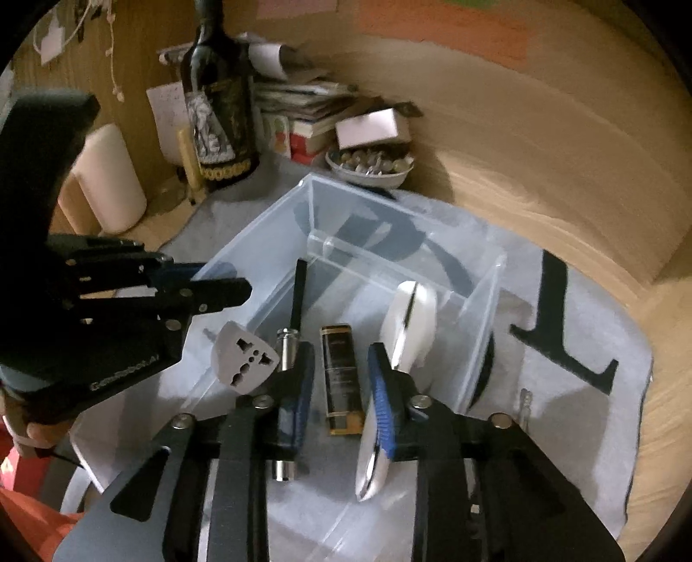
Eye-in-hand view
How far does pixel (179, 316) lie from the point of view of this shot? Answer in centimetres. 10.5 cm.
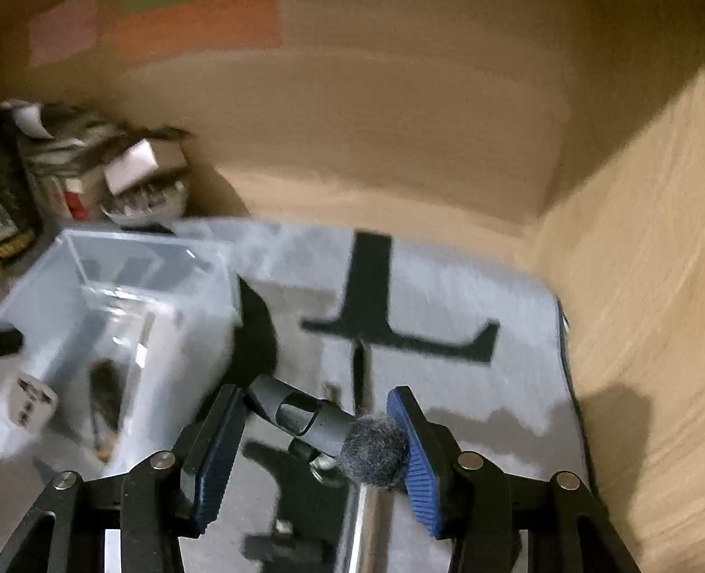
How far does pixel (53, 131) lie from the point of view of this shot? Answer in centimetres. 24.9 cm.
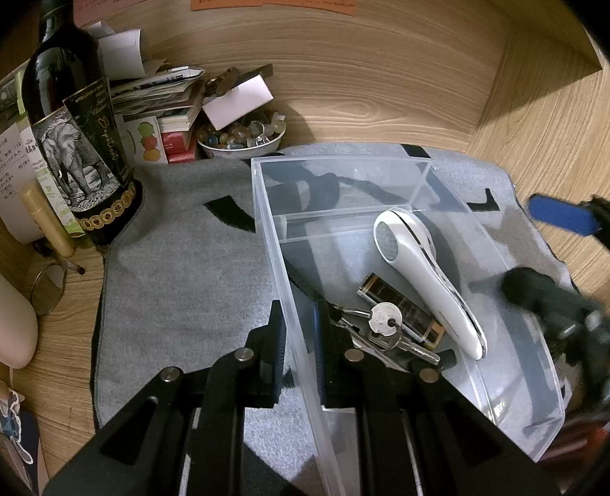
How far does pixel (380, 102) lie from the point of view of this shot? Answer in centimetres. 32.2 cm.
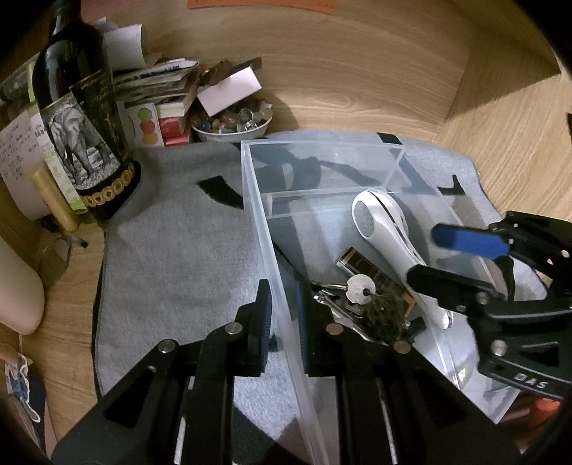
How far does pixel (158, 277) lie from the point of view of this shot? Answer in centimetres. 16.0 cm.
